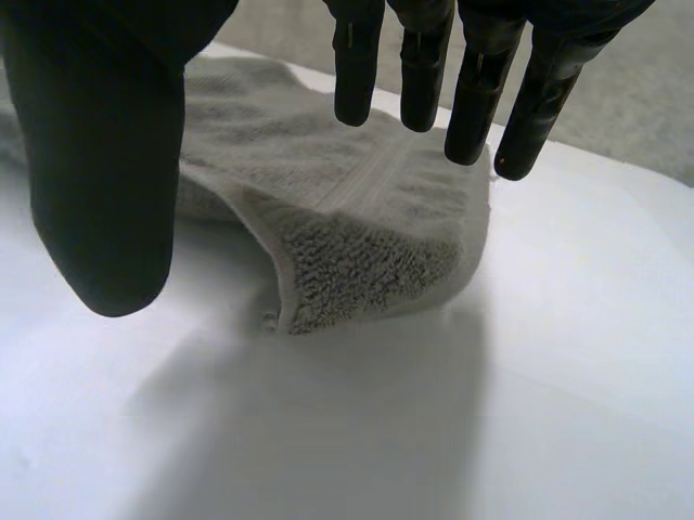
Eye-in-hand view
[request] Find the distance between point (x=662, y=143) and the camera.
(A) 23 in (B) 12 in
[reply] (A)
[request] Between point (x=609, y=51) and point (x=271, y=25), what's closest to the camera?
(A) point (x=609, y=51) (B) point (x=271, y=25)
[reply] (A)
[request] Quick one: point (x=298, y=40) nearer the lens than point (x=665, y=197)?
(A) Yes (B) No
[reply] (B)
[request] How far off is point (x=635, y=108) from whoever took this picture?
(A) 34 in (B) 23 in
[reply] (B)
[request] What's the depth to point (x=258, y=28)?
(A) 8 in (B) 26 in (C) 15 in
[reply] (B)
